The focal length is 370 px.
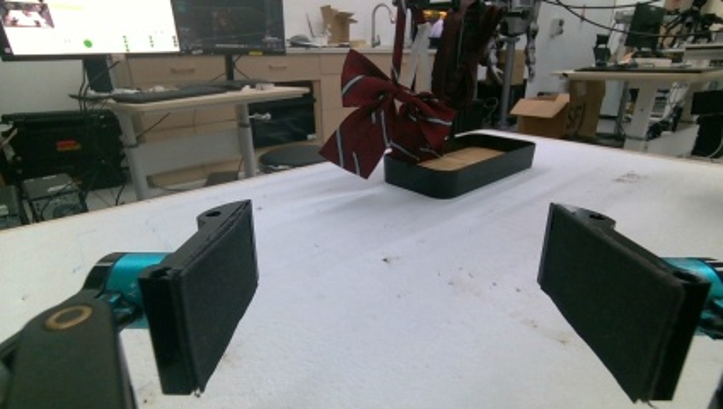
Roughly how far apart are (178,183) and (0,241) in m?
2.32

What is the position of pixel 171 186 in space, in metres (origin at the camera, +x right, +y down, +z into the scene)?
(-1.235, -0.117, 2.391)

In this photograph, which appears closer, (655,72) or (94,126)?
(655,72)

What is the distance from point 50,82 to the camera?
232.2 cm

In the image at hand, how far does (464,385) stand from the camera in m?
0.16

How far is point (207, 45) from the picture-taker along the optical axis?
171.1 centimetres

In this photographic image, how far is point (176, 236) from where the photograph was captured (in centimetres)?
30.7

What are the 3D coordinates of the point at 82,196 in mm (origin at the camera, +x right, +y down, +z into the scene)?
(-1052, -29, 1383)

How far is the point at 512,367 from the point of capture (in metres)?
0.17

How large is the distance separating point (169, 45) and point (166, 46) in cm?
1.6

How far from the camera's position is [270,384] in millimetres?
166

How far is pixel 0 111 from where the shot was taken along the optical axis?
2.20 metres

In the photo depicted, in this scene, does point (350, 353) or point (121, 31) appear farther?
point (121, 31)

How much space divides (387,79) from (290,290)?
233 mm

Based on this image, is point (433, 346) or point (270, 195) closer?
point (433, 346)

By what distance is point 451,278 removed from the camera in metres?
0.24

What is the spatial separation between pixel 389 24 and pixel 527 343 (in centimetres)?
356.3

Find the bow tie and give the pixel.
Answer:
[386, 120]
